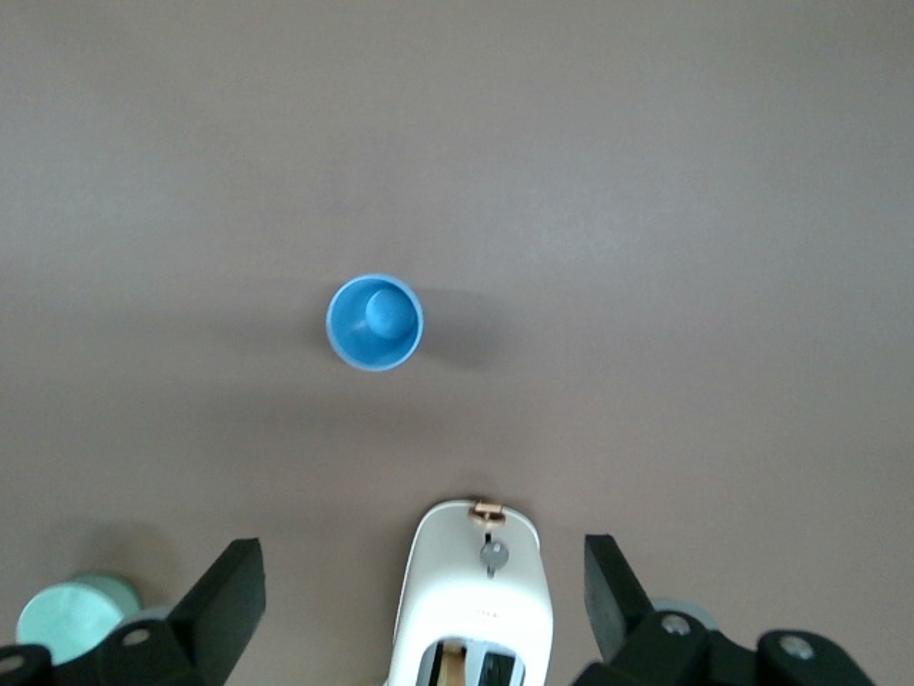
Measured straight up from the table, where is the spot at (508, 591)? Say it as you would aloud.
one hundred fifty millimetres
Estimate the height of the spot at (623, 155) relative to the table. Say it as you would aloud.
zero millimetres
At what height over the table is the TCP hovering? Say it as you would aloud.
four hundred twenty-five millimetres
